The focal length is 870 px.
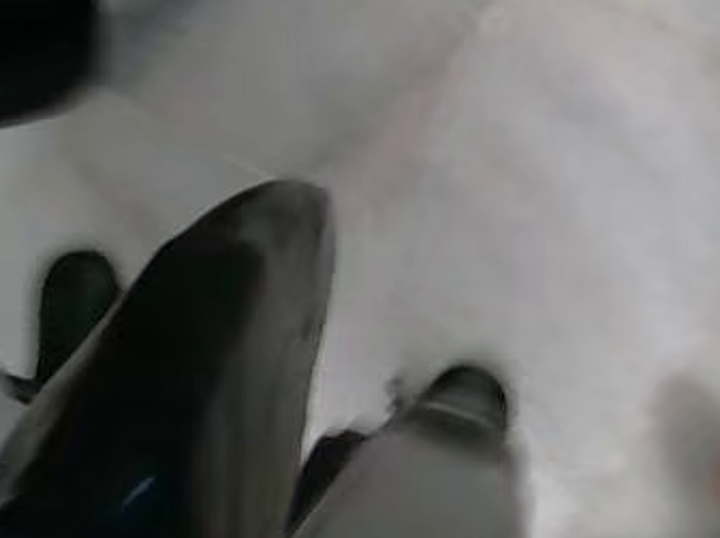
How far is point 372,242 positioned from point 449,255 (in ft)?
0.196

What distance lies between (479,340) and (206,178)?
0.246 m

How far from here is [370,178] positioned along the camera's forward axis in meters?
0.662

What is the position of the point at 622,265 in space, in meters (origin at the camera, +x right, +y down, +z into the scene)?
(0.197, -0.002, 0.633)

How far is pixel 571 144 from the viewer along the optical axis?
63.3cm

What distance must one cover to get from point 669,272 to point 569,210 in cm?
8.8

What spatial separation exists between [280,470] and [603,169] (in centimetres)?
58.7

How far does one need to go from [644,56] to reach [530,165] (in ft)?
0.389

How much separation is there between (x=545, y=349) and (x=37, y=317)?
375 mm

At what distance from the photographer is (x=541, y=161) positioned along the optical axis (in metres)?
0.638

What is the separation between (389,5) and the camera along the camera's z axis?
0.646 metres

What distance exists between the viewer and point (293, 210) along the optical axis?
88mm

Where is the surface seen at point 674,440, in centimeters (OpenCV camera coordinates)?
(23.3, 12.8, 63.3)

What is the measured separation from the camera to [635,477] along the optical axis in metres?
0.640

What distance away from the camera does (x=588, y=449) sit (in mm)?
644

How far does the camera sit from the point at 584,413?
64.4cm

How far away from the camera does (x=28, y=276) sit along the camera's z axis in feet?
2.360

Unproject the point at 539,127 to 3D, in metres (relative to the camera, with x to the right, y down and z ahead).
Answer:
(0.136, -0.107, 0.636)
